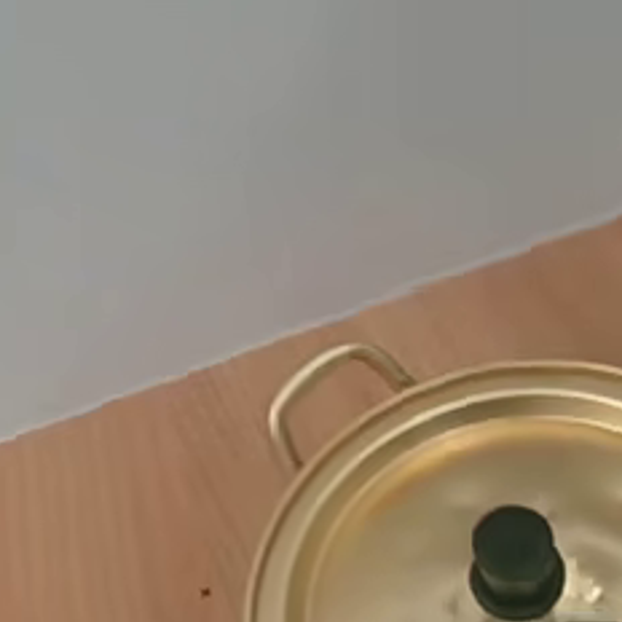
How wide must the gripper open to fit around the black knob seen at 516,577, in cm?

2.5 centimetres

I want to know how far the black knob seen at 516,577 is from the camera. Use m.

0.284 metres

